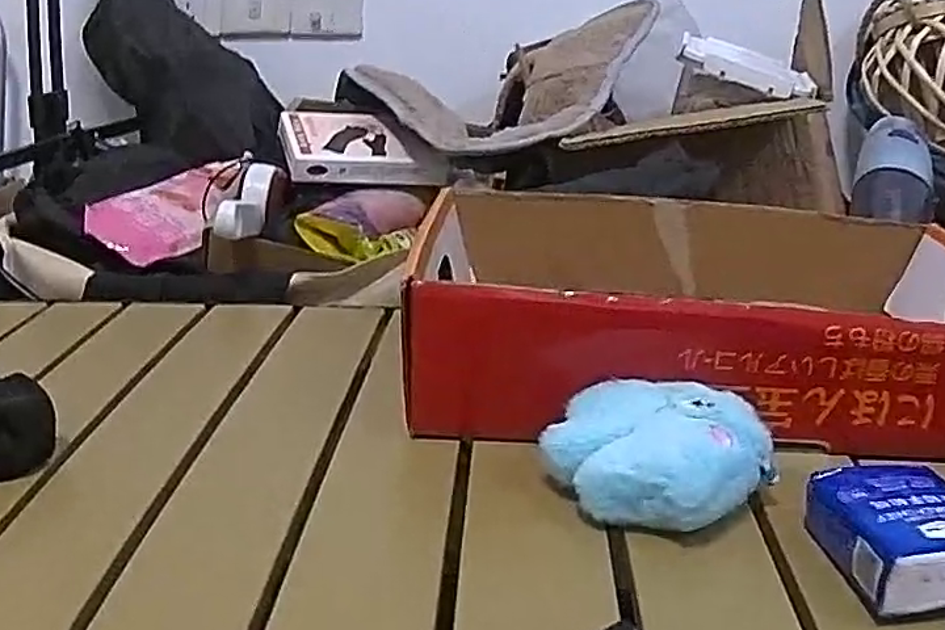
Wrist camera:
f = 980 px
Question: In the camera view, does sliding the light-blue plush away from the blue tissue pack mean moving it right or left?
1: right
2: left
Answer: 2: left

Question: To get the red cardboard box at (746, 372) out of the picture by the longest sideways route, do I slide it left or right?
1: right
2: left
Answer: 2: left

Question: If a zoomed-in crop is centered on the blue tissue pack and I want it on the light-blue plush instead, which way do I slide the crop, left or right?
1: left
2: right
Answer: 1: left

